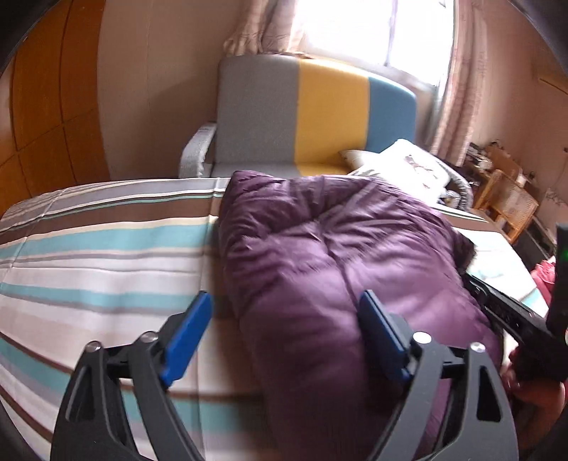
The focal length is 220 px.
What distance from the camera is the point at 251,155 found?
93.8 centimetres

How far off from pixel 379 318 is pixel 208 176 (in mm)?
860

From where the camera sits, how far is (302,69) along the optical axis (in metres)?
0.771

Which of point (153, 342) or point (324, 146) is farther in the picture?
point (324, 146)

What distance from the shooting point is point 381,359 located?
2.92 inches

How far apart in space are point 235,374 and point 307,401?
0.072 meters

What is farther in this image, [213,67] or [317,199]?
[213,67]

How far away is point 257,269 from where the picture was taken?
129 mm

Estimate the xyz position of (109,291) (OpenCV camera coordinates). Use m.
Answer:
(-0.176, 0.056, 0.164)

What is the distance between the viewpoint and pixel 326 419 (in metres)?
0.070

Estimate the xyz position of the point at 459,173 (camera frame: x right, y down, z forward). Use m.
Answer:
(1.359, -0.484, 1.222)

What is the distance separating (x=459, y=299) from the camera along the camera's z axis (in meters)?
0.099

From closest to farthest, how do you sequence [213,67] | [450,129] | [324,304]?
[324,304]
[213,67]
[450,129]

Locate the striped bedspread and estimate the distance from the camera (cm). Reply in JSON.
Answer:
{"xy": [99, 255], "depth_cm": 19.4}

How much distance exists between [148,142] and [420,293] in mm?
1497

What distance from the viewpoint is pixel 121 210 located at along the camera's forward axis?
0.919ft

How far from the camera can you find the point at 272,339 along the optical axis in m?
0.103

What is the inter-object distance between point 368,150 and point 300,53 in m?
0.629
